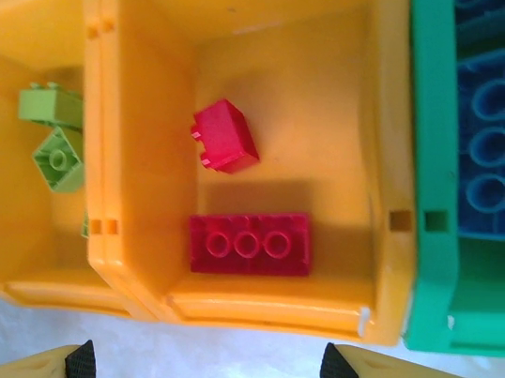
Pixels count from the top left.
To reach the red lego located at <221, 130>, does the lime green lego located at <59, 155> need to go left or right, judging by the image?
A. right B. left
A.
Quick check: is the end orange bin located at <313, 68> to the left of the end effector?
A. No B. Yes
A.
Which way in the image, up or down, should the robot move the end orange bin located at <313, 68> to put it at the red lego located at <221, 130>?
A. up B. down
B.
To place the lime green lego located at <59, 155> at the end orange bin located at <313, 68>, would a person move it down or up in the picture?
A. up B. down
A.
